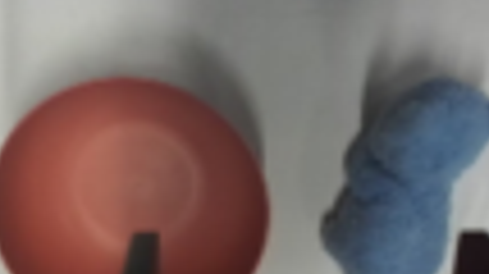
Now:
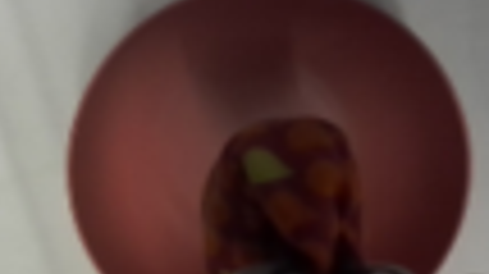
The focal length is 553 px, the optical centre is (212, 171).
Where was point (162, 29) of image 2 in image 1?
[87, 91]
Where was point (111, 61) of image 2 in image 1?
[46, 104]
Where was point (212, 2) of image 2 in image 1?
[127, 85]
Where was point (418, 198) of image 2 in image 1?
[236, 251]
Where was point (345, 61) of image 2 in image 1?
[212, 144]
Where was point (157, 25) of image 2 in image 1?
[85, 89]
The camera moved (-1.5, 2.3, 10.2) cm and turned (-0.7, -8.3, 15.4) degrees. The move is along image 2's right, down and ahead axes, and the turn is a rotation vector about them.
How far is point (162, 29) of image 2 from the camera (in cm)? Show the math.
Match in image 1: (87, 91)
Lens distortion: small
Corrected for the turn = (87, 91) rotated by (0.7, 8.3, -15.4) degrees = (151, 111)
Disparity in y = 111 - 29 = 82 px
Pixels from centre = 111 - 171 = -60 px
Depth = (focal length * move down - pixels from centre * move ahead) / disparity = (553 * 2.3 - (-60) * 10.2) / 82 = (1271.9 - (-612)) / 82 = 1883.9 / 82 = 23.0 cm
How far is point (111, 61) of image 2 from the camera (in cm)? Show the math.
Match in image 1: (46, 104)
Lens distortion: small
Corrected for the turn = (46, 104) rotated by (0.7, 8.3, -15.4) degrees = (117, 134)
Disparity in y = 134 - 61 = 73 px
Pixels from centre = 134 - 171 = -37 px
Depth = (focal length * move down - pixels from centre * move ahead) / disparity = (553 * 2.3 - (-37) * 10.2) / 73 = (1271.9 - (-377.4)) / 73 = 1649.3 / 73 = 22.6 cm
